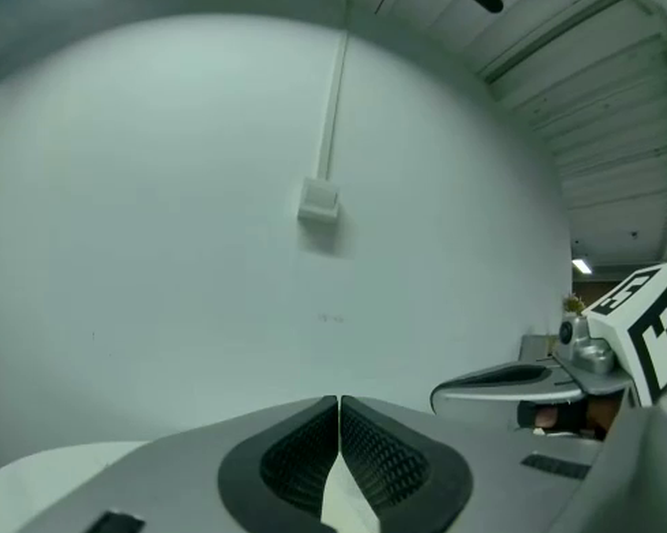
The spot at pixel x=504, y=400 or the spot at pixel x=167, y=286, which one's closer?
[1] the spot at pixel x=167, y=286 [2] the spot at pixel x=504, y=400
2
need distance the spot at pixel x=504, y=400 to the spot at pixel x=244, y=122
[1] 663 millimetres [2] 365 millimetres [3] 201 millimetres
1
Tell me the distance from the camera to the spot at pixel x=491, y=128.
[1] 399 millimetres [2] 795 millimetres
2
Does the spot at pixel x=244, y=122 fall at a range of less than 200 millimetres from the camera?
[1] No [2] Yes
1
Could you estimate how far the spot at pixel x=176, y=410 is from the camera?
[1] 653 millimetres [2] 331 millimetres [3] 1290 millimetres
2
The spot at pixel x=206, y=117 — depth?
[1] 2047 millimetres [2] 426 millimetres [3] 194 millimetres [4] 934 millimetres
2
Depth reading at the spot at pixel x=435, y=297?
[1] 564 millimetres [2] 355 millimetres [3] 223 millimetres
1
